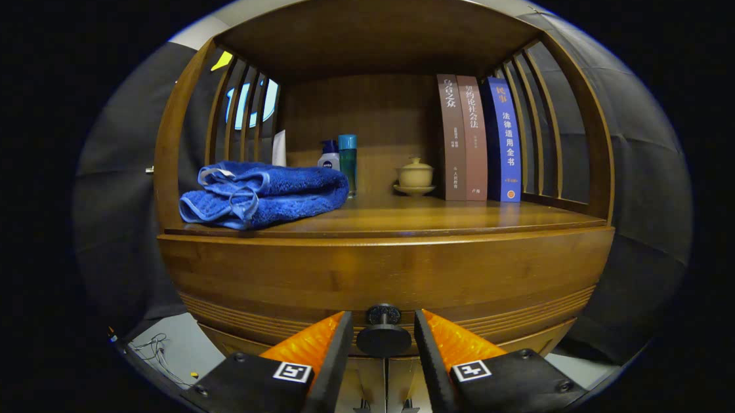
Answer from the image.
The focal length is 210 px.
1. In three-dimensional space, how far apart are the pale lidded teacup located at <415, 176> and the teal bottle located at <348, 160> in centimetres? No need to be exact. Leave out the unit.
13
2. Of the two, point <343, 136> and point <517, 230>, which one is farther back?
point <343, 136>
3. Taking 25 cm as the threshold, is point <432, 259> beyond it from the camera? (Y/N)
N
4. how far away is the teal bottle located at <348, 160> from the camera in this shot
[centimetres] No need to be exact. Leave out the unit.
41
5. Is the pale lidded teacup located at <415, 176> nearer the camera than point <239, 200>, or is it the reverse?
point <239, 200>
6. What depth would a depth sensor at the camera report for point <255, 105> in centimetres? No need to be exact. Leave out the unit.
37
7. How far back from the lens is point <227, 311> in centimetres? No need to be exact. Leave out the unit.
15
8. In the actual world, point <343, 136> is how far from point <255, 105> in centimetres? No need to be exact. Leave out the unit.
22
